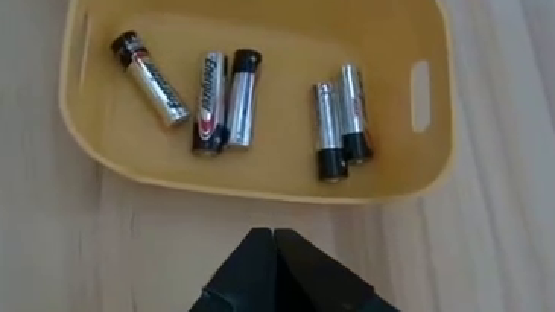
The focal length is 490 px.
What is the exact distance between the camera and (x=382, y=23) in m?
0.244

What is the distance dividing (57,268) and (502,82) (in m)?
0.262

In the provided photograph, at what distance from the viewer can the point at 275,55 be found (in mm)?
259

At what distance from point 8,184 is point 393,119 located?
0.593ft

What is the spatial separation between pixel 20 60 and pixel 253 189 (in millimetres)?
126

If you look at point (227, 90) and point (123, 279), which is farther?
point (227, 90)

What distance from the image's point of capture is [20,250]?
200 millimetres

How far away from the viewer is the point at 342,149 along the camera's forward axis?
0.811 ft

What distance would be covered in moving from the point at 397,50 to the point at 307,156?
66 millimetres

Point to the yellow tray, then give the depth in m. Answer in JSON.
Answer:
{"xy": [117, 148], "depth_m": 0.222}

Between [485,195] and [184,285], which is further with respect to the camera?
[485,195]

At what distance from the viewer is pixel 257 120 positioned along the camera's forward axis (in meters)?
0.246

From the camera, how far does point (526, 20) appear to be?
1.052 ft

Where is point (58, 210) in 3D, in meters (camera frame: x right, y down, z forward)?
(-0.098, 0.024, 0.209)

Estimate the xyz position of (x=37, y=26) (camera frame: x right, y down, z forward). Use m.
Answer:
(-0.116, -0.063, 0.227)

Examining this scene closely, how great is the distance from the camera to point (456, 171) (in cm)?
27.7

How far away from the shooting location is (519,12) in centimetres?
32.1

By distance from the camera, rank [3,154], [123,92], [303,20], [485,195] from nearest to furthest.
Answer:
1. [3,154]
2. [123,92]
3. [303,20]
4. [485,195]
